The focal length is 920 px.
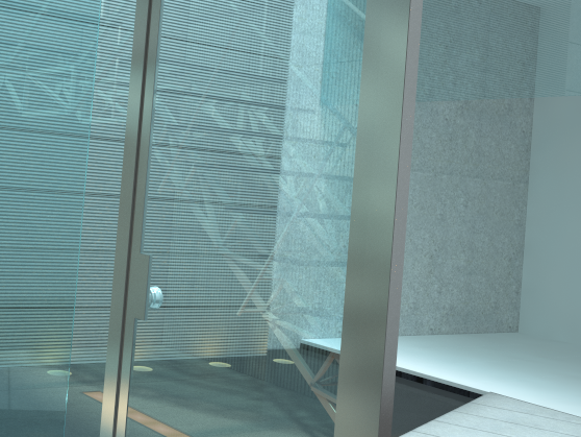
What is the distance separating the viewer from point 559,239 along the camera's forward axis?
24.6ft

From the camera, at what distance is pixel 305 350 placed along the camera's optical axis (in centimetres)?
161

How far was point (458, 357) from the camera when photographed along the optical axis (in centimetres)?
620

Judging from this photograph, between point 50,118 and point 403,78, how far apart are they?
1.30 metres

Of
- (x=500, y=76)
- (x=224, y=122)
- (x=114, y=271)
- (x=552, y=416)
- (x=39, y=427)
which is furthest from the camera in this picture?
(x=500, y=76)

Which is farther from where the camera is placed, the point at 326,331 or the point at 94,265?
the point at 94,265

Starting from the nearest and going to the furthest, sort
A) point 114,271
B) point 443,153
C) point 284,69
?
point 284,69, point 114,271, point 443,153

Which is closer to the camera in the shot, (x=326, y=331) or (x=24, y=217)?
(x=326, y=331)

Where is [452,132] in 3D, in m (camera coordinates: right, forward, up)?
(1.22, 7.12, 0.65)

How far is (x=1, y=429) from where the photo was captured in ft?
8.49

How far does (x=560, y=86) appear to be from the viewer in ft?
15.9

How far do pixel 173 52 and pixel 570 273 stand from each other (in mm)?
6006

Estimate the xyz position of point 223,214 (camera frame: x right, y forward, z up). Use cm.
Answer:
(-13, 181, 1)

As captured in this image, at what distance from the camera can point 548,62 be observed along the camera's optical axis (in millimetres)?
4913

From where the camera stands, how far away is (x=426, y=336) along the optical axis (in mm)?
7020

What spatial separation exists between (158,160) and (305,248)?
0.53 m

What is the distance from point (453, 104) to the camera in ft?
23.3

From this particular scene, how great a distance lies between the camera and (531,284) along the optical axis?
7.69 meters

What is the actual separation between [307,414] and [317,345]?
118mm

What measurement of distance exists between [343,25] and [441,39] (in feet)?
13.3

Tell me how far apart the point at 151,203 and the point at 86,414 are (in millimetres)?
563

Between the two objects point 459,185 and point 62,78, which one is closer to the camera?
point 62,78

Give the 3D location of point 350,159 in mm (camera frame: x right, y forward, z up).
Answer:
(98, 1543, 99)
